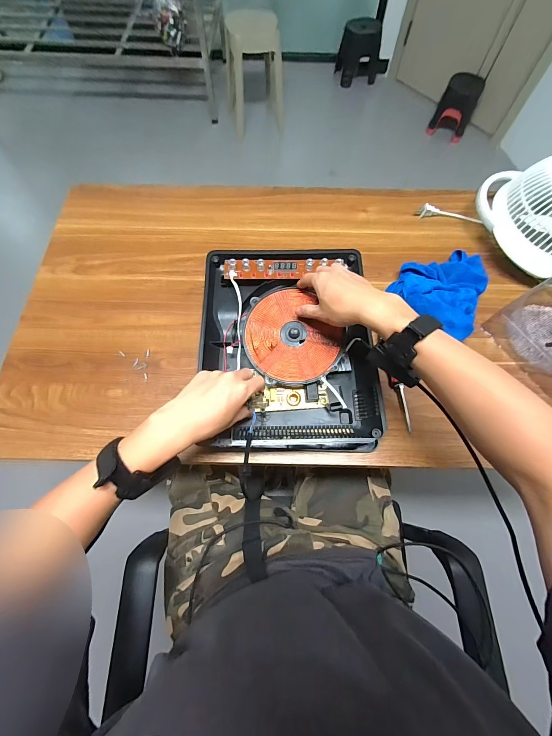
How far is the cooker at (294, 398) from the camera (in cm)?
52.0
